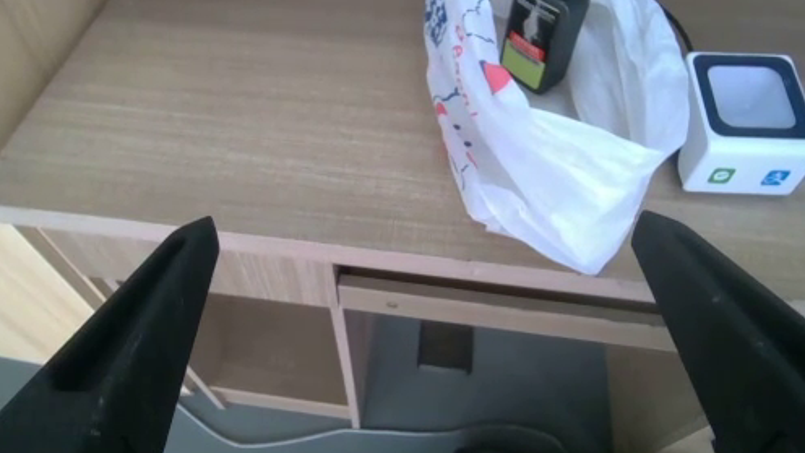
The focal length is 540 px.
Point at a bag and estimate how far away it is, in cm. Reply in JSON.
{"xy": [538, 116], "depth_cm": 34.3}
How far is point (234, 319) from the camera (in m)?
1.01
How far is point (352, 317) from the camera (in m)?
0.68
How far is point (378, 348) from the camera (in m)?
1.14
